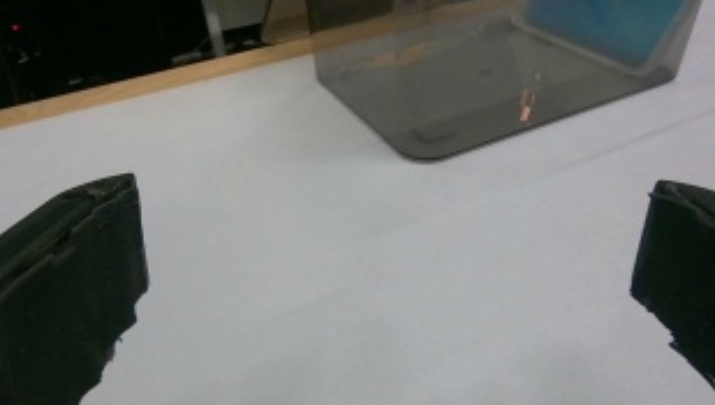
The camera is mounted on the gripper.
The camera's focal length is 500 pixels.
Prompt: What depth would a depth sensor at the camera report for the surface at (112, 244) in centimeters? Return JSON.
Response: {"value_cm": 7.5}

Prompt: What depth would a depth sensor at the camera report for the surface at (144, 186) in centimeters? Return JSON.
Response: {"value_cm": 29.9}

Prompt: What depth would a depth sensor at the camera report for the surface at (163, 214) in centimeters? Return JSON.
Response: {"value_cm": 27.7}

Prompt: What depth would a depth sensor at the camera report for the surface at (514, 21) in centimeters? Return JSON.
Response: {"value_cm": 26.6}

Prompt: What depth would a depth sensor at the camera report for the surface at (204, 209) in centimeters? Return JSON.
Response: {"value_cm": 27.7}

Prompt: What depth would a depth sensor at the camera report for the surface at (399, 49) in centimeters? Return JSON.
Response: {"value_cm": 25.9}

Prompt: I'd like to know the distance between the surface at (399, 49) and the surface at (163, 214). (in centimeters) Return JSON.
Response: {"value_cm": 15.7}

